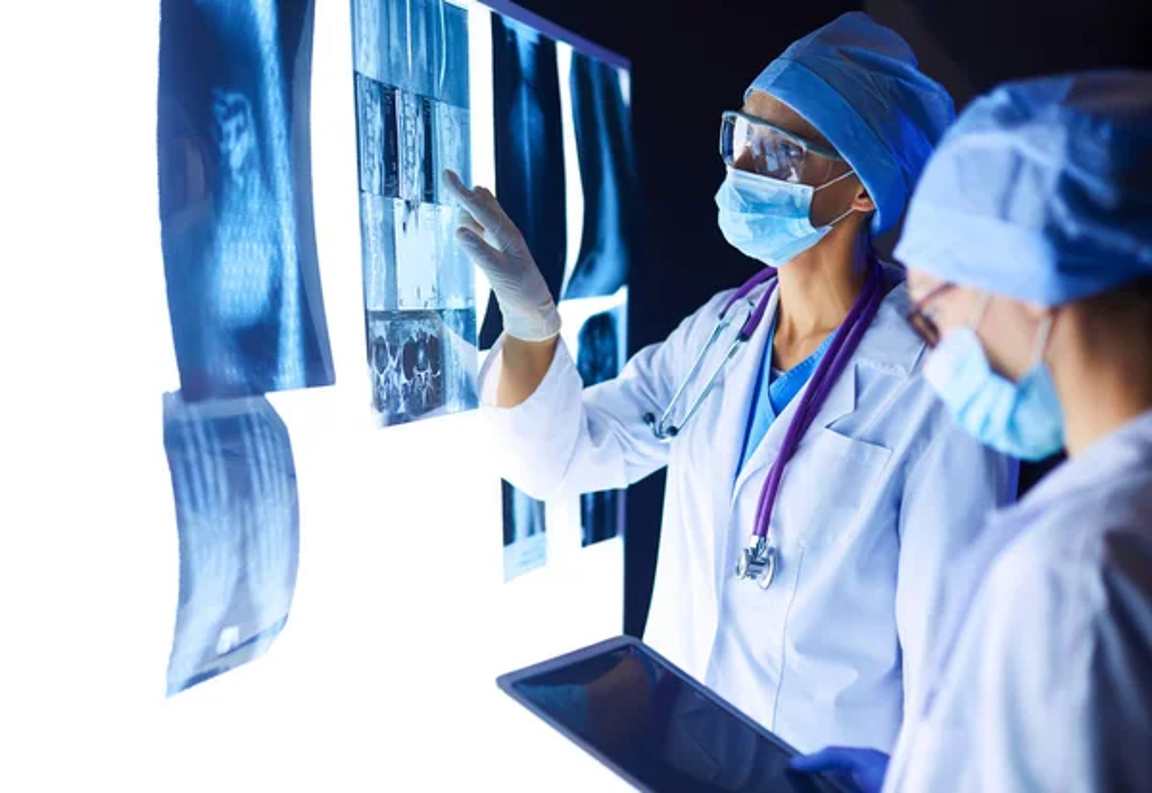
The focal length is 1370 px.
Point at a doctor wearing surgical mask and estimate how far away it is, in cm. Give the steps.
Pixel: (776, 406)
Opposite edges: (770, 66), (788, 740)
Span in pixels = sqrt((788 - 770)^2 + (740 - 66)^2) = 674 px
Actual span ≈ 69.7 cm
Distance from the camera = focal length * actual span / span in pixels = 1370 * 69.7 / 674 = 141.7 cm
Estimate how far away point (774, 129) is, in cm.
141.2
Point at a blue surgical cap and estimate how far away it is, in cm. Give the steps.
Pixel: (864, 104)
Opposite edges: (811, 33), (918, 175)
Span in pixels = sqrt((918 - 811)^2 + (175 - 33)^2) = 178 px
Actual span ≈ 18.5 cm
Distance from the camera = focal length * actual span / span in pixels = 1370 * 18.5 / 178 = 142.4 cm
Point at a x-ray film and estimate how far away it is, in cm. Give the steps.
Pixel: (229, 532)
Opposite edges: (225, 671), (233, 402)
Span in pixels = sqrt((233 - 225)^2 + (671 - 402)^2) = 269 px
Actual span ≈ 23.5 cm
Distance from the camera = focal length * actual span / span in pixels = 1370 * 23.5 / 269 = 119.7 cm
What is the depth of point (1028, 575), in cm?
91.4
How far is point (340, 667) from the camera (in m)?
1.344
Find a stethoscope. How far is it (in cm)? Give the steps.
Pixel: (805, 411)
Opposite edges: (736, 573), (870, 258)
Span in pixels = sqrt((870 - 736)^2 + (573 - 258)^2) = 342 px
Actual span ≈ 35.0 cm
Distance from the camera = focal length * actual span / span in pixels = 1370 * 35.0 / 342 = 140.2 cm
